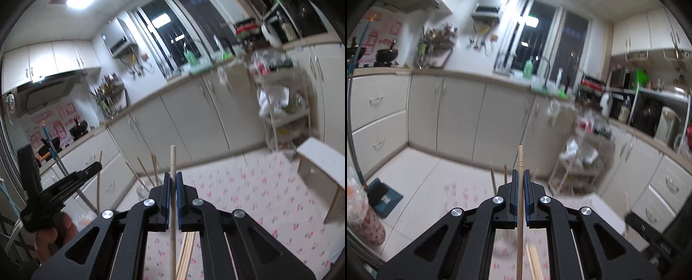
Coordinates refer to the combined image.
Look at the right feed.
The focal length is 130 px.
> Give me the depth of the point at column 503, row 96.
That's 978 millimeters.
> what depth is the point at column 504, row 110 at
1014 millimeters.
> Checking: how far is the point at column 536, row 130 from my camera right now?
About 1080 millimeters from the camera.
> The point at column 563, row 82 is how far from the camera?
Roughly 1645 millimeters from the viewpoint.
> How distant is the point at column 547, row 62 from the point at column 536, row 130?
1095 millimeters
